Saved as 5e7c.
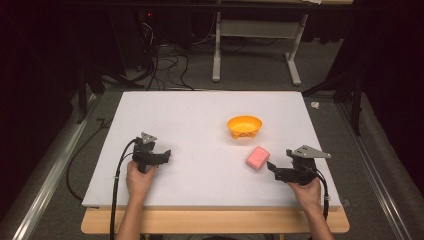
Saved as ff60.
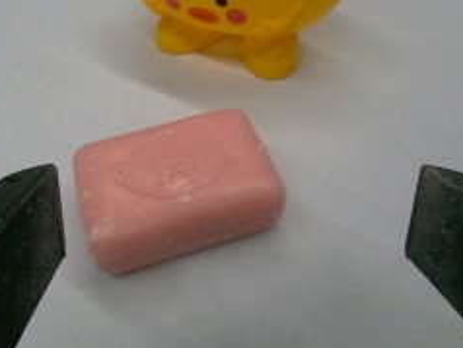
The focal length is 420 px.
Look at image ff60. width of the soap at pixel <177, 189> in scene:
5.2 cm
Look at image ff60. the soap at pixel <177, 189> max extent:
7.4 cm
